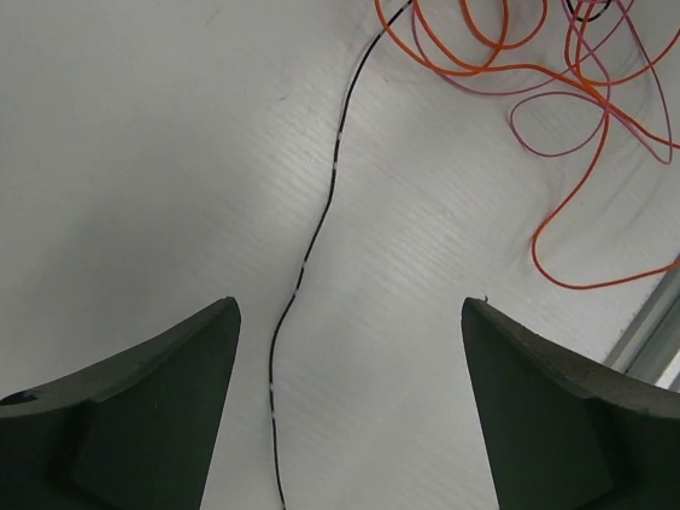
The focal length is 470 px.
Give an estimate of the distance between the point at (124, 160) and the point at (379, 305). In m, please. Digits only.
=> 0.127
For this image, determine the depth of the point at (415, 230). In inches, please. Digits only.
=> 8.8
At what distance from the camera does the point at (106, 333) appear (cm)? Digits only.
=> 20.2
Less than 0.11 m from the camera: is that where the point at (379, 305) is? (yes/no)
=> no
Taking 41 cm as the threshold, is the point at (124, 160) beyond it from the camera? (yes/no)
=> no
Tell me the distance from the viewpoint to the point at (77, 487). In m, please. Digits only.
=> 0.066
